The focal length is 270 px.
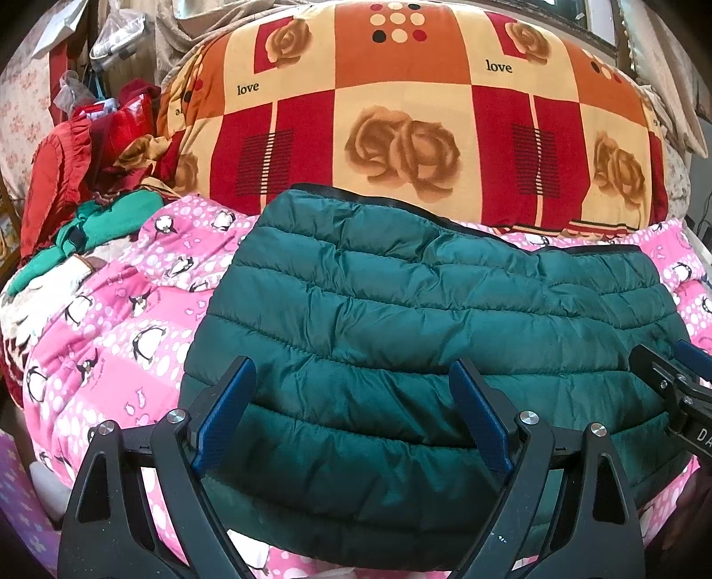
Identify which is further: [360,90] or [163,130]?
[163,130]

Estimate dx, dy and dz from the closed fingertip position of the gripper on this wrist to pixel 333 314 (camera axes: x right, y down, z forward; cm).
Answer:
(-1.1, -2.2, 2.8)

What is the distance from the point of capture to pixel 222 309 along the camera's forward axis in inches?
6.22

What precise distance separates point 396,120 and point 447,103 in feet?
0.341

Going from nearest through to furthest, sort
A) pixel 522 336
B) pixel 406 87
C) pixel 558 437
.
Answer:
1. pixel 558 437
2. pixel 522 336
3. pixel 406 87

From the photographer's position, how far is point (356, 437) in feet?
0.374

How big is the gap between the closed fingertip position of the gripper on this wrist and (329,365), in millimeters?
16

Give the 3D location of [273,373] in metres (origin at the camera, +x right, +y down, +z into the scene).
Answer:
(-0.041, 0.042, 0.134)

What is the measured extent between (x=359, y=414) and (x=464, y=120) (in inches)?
19.44

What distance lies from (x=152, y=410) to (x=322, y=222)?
0.233 meters

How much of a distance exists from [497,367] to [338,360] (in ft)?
0.278

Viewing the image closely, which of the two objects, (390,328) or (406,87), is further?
(406,87)

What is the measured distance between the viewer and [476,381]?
0.094 m

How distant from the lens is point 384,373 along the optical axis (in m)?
0.136

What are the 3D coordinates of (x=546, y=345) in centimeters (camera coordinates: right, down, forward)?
(10.9, 3.0, 12.5)

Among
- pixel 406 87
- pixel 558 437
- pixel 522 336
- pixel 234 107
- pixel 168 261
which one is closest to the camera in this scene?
pixel 558 437

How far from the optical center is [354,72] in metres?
0.398

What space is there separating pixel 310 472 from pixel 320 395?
0.039 metres

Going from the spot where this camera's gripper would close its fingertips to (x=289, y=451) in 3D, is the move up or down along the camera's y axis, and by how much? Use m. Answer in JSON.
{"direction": "down", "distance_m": 0.038}

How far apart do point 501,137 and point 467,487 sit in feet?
1.696

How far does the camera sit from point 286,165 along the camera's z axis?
46.7 cm

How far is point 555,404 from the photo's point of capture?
104 millimetres

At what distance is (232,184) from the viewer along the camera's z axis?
0.485m

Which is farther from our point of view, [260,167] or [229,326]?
[260,167]

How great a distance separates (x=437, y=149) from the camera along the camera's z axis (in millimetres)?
414

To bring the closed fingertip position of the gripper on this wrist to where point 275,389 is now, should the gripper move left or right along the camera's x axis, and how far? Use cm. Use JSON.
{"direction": "left", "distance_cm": 3.9}

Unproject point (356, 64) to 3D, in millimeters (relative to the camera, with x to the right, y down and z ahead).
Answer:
(7, -433, 391)
